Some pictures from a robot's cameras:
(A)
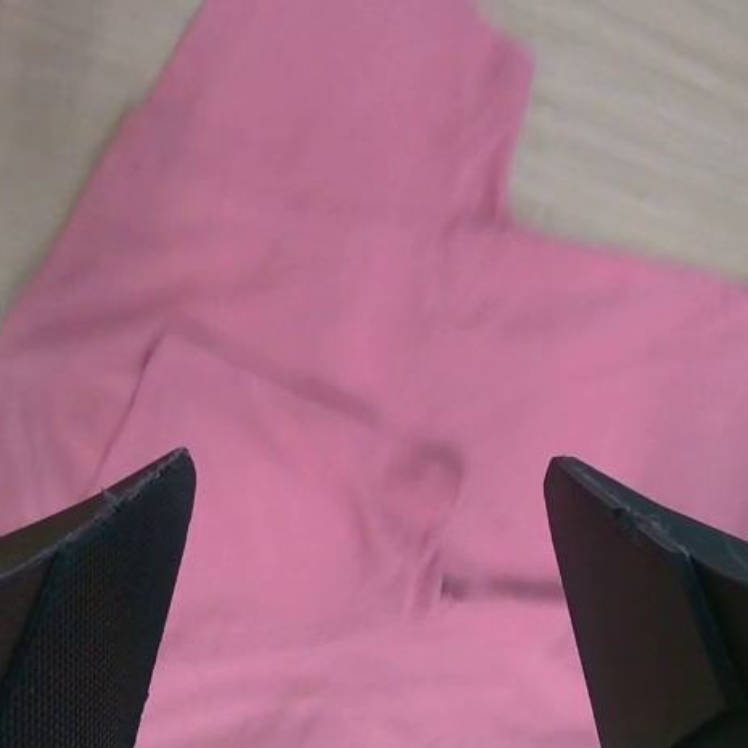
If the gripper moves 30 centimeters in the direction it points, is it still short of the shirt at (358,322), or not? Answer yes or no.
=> No.
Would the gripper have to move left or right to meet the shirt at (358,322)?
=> Left.
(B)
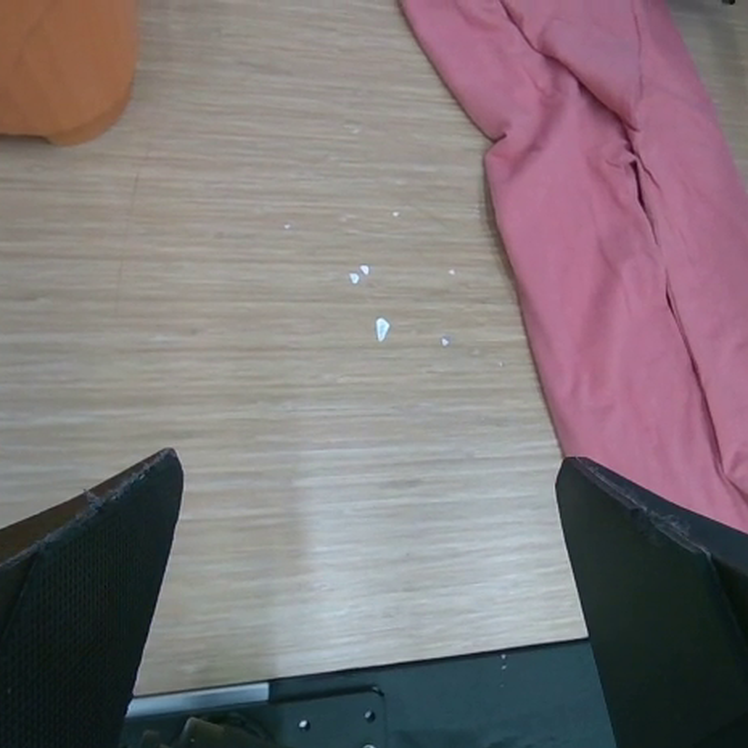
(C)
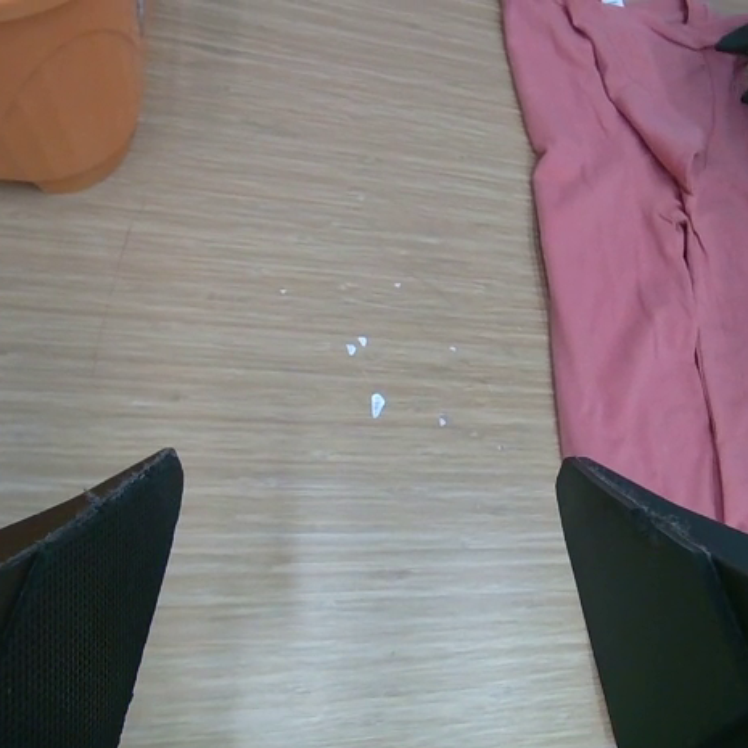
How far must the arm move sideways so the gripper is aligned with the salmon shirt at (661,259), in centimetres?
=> Right 22.9 centimeters.
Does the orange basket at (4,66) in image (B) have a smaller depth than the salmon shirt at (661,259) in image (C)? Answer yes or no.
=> Yes.
